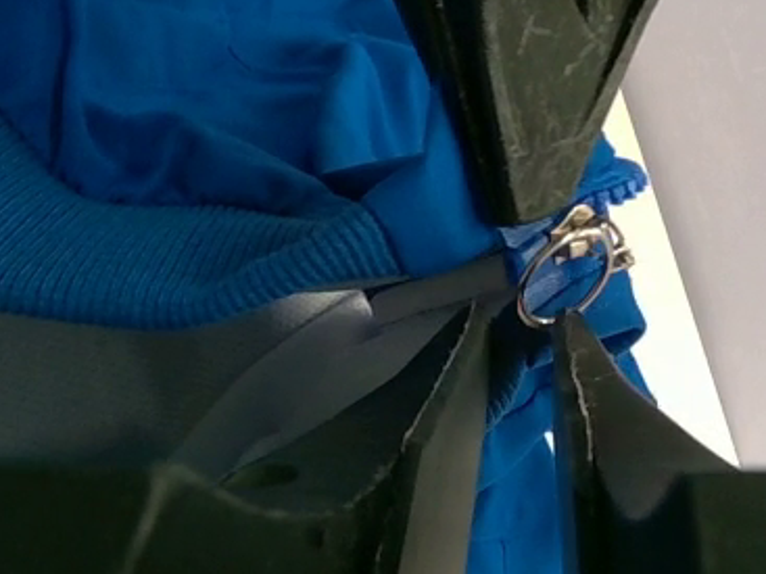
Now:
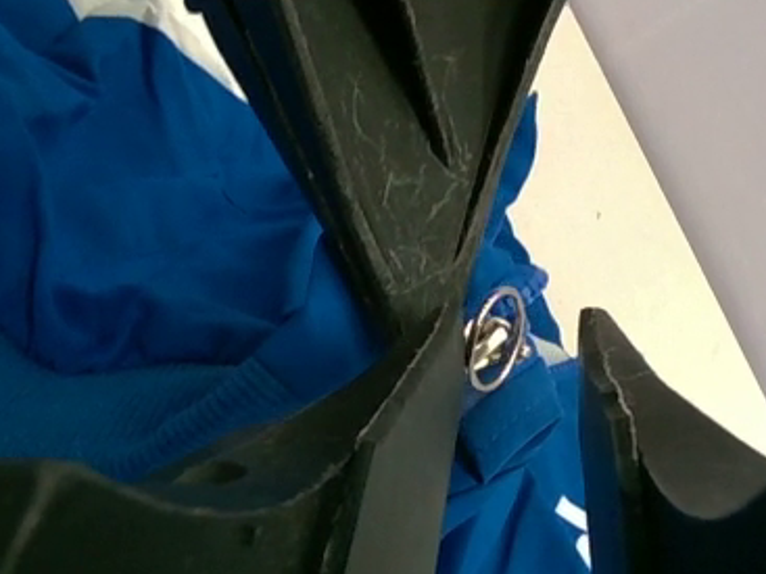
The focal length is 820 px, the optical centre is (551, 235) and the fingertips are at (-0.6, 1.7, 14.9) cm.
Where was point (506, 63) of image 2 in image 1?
out of view
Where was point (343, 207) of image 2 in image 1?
[480, 46]
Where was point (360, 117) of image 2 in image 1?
out of view
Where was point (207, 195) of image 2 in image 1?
[217, 41]
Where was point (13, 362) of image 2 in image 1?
[38, 176]
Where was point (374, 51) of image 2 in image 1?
out of view
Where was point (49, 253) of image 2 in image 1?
[80, 59]
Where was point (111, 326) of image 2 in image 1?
[145, 156]
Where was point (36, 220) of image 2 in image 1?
[67, 18]
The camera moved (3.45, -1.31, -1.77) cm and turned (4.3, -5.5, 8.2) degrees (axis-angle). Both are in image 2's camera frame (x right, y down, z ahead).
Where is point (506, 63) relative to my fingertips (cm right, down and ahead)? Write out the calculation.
Same point in image 1: out of view, so can't triangulate
Depth ≈ 16.3 cm
Right of the camera = (x − centre x) × depth ÷ focal length = (506 − 551) × 16.3 ÷ 820 = -0.9 cm
Down from the camera = (y − centre y) × depth ÷ focal length = (63 − 235) × 16.3 ÷ 820 = -3.4 cm
From the fingertips = (right, down, depth) − fingertips = (-0.9, -3.4, 16.3) − (-0.6, 1.7, 14.9) = (-0.3, -5.1, 1.4) cm
Would the fingertips close on that exact spot? no
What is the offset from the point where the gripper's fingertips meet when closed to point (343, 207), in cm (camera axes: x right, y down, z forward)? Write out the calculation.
Same point in image 1: (480, 46)
Lens distortion: small
Corrected for the turn = (480, 46) rotated by (-4.3, 5.5, -8.2) degrees = (538, 117)
Shift in x = 538 − 343 = 195 px
Pixels from centre = 538 − 551 = -13 px
Depth = (focal length × move right − pixels from centre × move ahead) ÷ shift = (820 × 3.45 − (-13) × (-1.77)) ÷ 195 = (2829 − 23.01) ÷ 195 = 2805.99 ÷ 195 = 14.4 cm
Right of the camera = (x − centre x) × depth ÷ focal length = (343 − 551) × 14.4 ÷ 820 = -3.7 cm
Down from the camera = (y − centre y) × depth ÷ focal length = (207 − 235) × 14.4 ÷ 820 = -0.5 cm
From the fingertips = (right, down, depth) − fingertips = (-3.7, -0.5, 14.4) − (-0.6, 1.7, 14.9) = (-3.1, -2.2, -0.5) cm
Would the fingertips close on that exact spot? maybe
